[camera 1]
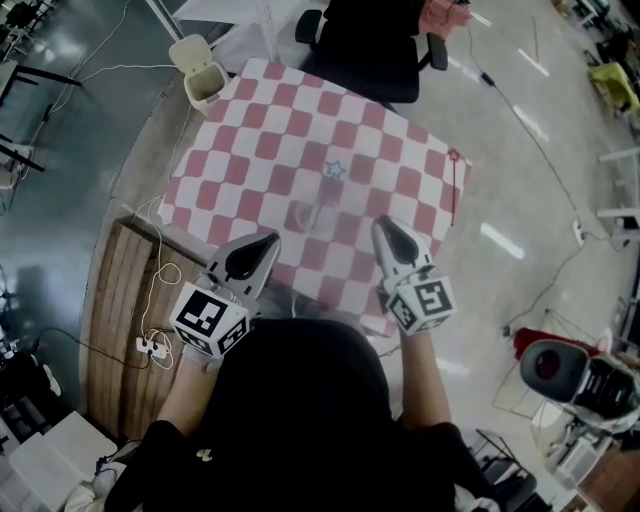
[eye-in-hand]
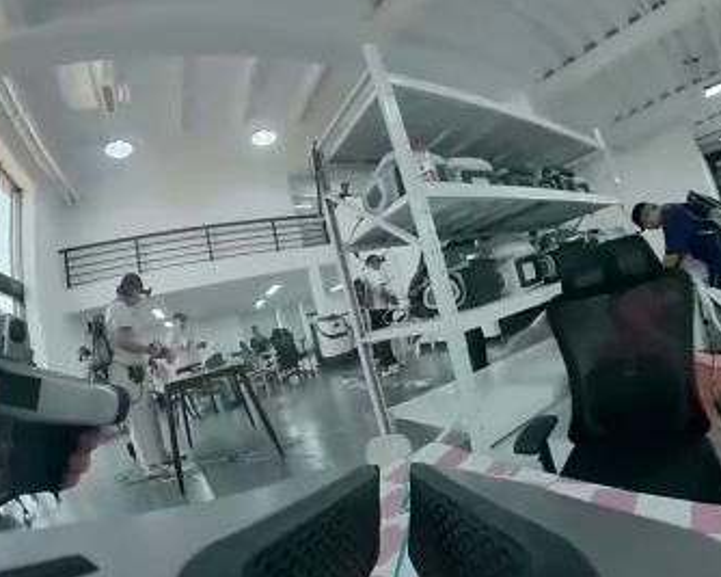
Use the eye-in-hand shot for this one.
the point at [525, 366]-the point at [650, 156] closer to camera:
The point at [525, 366]
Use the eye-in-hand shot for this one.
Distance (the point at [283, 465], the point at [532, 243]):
2.2 m
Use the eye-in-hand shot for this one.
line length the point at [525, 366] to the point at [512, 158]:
1.3 m
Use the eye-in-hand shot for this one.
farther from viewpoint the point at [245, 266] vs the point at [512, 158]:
The point at [245, 266]
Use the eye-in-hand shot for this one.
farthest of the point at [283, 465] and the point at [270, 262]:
The point at [270, 262]
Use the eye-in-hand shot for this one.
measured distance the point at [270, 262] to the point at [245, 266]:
0.6 m
